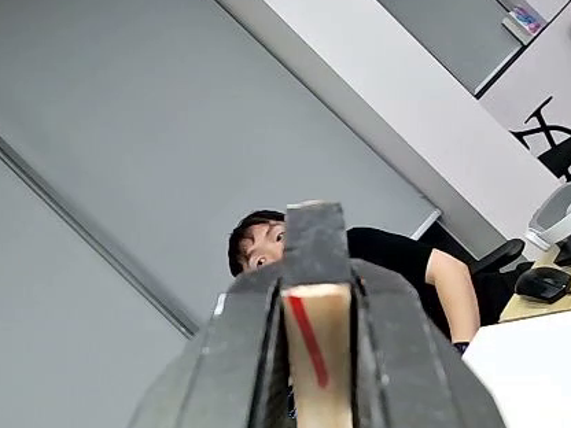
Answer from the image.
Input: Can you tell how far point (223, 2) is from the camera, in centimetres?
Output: about 180.5 centimetres
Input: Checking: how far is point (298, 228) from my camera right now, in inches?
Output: about 3.9 inches
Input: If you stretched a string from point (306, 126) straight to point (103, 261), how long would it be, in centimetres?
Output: about 91.4 centimetres
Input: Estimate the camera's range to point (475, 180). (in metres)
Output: about 1.632 metres
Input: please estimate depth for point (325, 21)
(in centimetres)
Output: about 169.6 centimetres
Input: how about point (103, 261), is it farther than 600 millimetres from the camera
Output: yes
